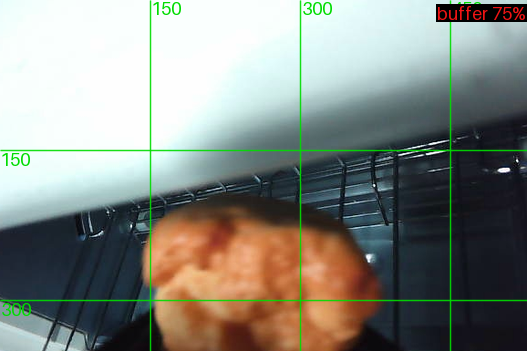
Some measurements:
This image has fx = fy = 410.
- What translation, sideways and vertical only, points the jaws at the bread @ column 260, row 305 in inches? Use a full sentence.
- Relative to where the gripper currently aims, the bread @ column 260, row 305 lies 0.1 inches to the right and 1.0 inches up.
